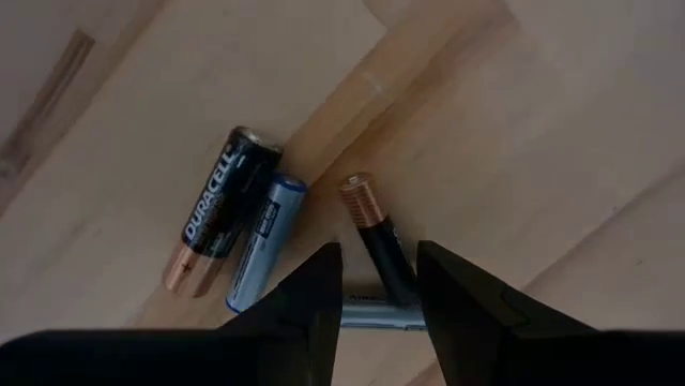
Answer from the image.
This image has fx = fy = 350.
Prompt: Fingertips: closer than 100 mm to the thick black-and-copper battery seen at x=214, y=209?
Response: yes

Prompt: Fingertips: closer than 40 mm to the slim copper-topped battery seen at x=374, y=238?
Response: yes

